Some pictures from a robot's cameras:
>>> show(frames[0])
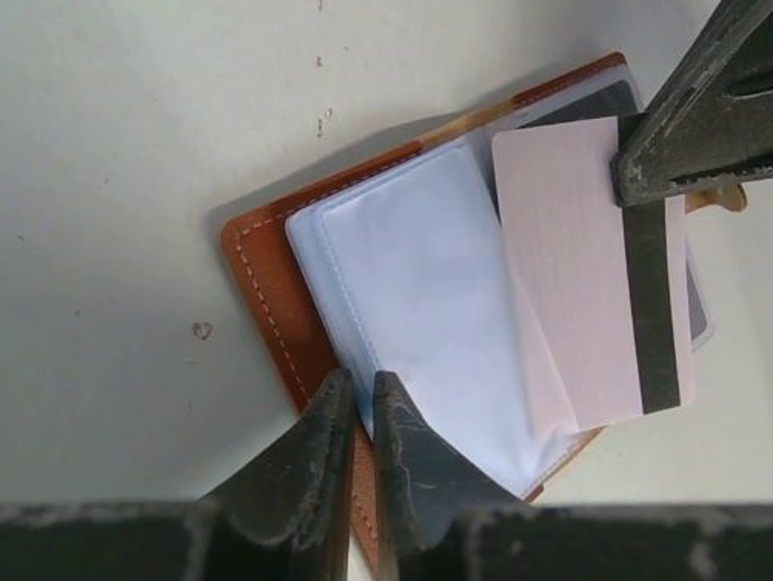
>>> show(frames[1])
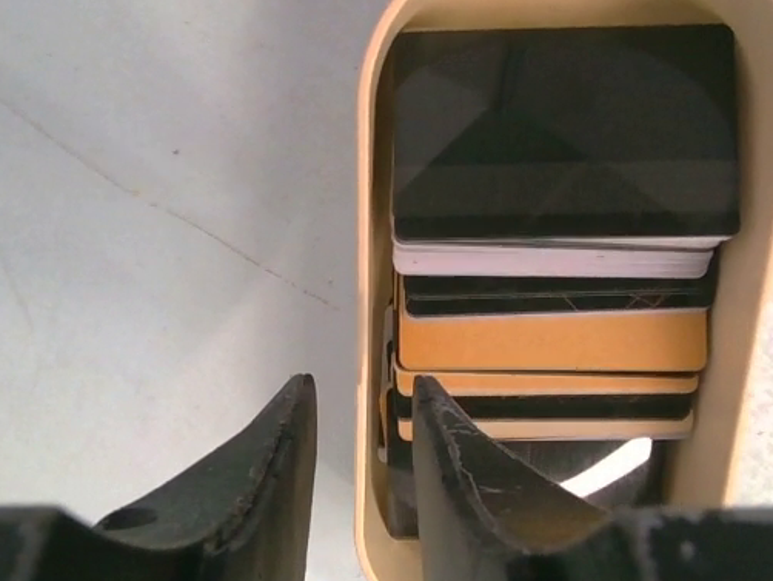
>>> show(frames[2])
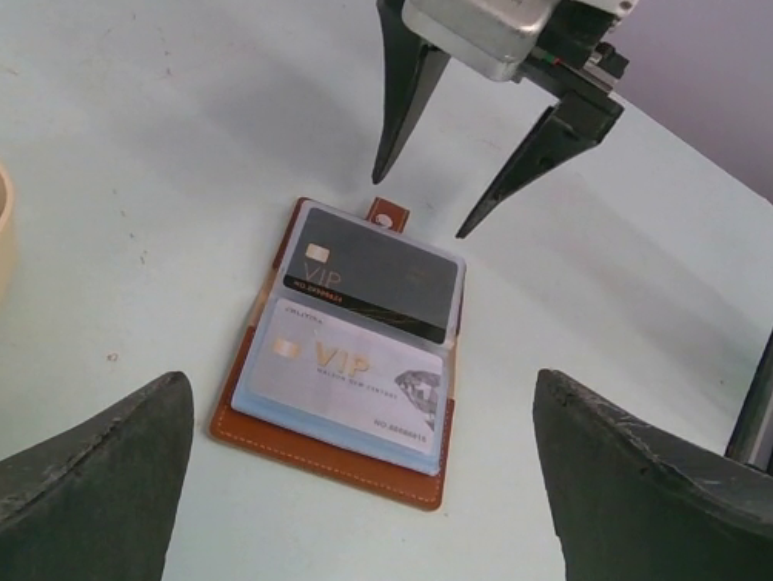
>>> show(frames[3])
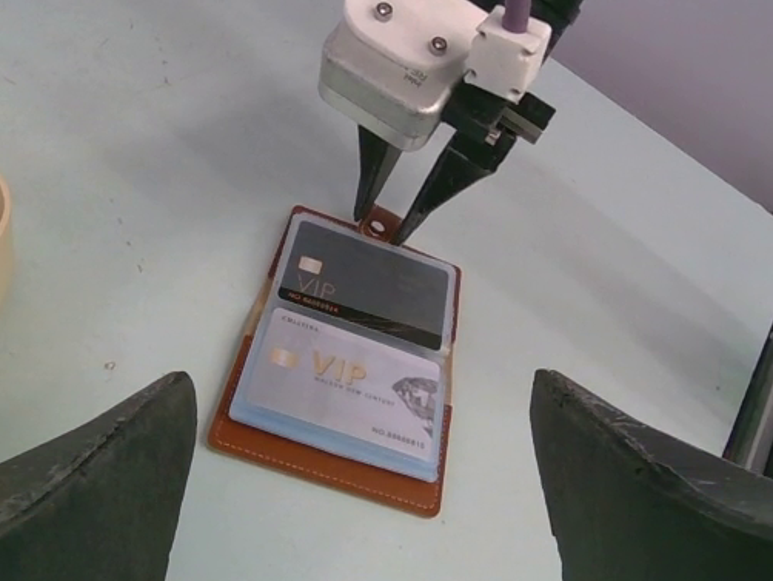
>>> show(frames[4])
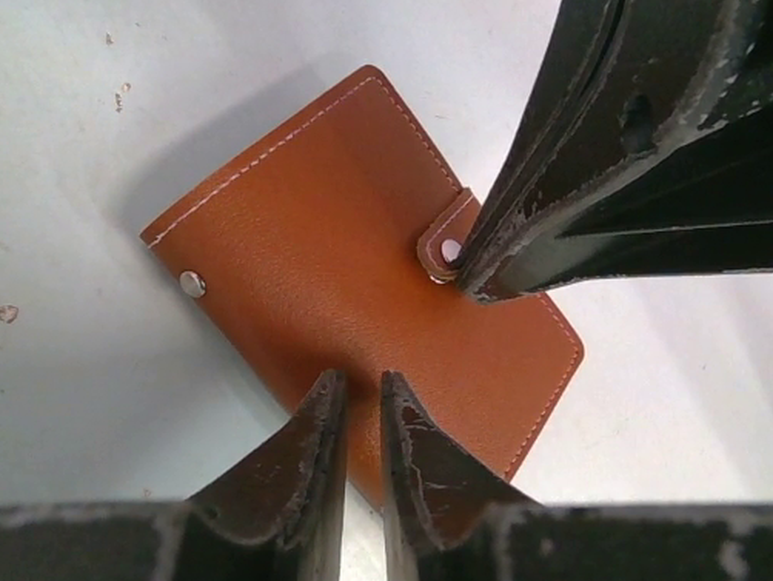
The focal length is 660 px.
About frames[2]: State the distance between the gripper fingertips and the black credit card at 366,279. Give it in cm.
Approx. 19.0 centimeters.
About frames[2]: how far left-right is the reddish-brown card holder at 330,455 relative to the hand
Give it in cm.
1.5 centimeters left.
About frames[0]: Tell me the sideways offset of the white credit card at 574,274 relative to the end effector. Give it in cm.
5.9 centimeters right.
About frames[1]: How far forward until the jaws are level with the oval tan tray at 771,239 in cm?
Approx. 3.0 centimeters.
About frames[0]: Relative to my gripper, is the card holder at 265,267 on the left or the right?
Left.
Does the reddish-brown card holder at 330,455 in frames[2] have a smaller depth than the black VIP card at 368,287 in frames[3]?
Yes.
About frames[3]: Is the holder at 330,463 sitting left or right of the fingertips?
Left.
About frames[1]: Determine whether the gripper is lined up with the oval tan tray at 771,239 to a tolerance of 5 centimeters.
No.
